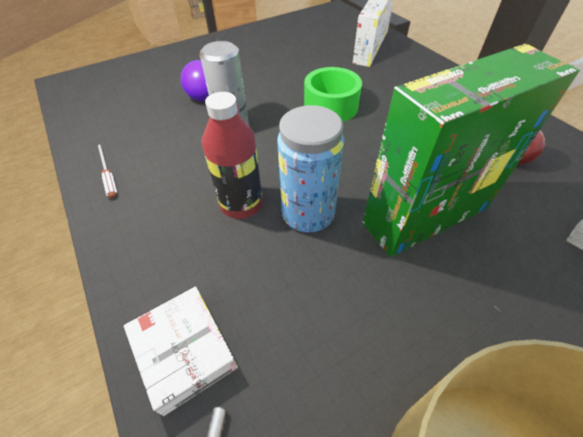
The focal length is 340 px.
The screwdriver at pixel [107, 179]: how much farther than the spot at pixel [424, 429]?
A: 16.6 inches
B: 11.1 inches
B
The spot at pixel [337, 30]: how much farther than the bottle at pixel [231, 157]?
A: 9.0 inches
B: 16.9 inches
C: 31.7 inches
D: 59.4 inches
B
How far from the ball at pixel [195, 81] is the bottle at pixel [231, 157]?
A: 5.0 inches
B: 11.0 inches
C: 52.7 inches
D: 24.1 inches
B
Is it more than 50 inches from the camera to the ball at pixel [195, 81]?
A: No
B: Yes
A
Need depth of the jar at pixel [310, 166] from the camera.
A: 13.5 inches
B: 25.8 inches
C: 3.7 inches
D: 7.1 inches
A
